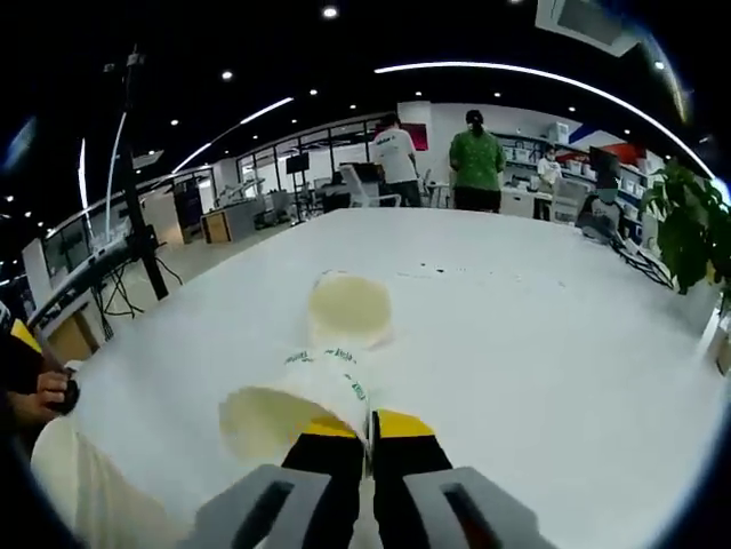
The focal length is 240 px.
range to the surface at (268, 114) (metres): 3.48
3D dist the surface at (434, 159) to the surface at (340, 142) (metres): 2.14
camera range to the surface at (411, 231) (metres): 0.59
camera range to the surface at (327, 407) (metres): 0.08
more distant: the surface at (340, 142) or the surface at (409, 121): surface at (340, 142)
greater camera distance (the surface at (434, 159), the surface at (215, 422)): surface at (434, 159)
